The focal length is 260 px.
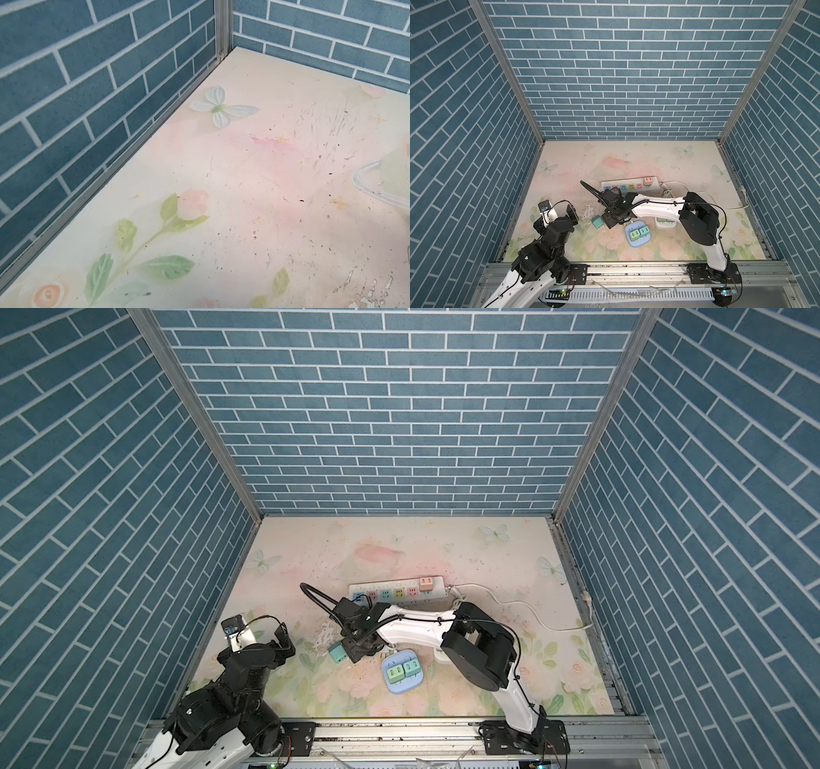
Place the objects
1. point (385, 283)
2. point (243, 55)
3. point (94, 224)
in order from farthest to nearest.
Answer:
point (243, 55) → point (94, 224) → point (385, 283)

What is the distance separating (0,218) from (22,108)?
0.111m

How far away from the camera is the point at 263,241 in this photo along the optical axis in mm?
294

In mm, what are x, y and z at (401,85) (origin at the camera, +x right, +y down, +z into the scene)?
(427, -142, 511)

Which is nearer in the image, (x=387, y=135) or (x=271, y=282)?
(x=271, y=282)

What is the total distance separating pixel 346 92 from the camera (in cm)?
49.7

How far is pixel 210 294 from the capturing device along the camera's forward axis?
0.262m

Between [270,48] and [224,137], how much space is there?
0.301 meters

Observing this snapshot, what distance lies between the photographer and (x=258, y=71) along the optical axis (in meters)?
0.563

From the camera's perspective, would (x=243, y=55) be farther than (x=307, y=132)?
Yes

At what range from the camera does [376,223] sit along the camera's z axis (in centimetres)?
29.4

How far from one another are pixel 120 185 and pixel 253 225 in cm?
17.7

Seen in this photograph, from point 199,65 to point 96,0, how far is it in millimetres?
294

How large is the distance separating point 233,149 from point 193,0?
313 mm

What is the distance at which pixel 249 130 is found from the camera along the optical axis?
17.05 inches

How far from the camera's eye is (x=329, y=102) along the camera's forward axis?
476 millimetres

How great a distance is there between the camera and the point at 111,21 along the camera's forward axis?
1.305ft

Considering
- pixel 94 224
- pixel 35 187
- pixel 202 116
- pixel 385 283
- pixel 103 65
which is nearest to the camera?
pixel 385 283

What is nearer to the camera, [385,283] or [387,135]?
[385,283]

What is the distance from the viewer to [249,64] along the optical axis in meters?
0.585

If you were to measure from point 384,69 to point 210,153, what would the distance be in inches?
16.72

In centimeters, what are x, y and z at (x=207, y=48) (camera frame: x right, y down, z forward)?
(1.4, -22.6, 65.2)

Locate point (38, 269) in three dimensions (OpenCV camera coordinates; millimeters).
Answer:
(-161, 110, 302)
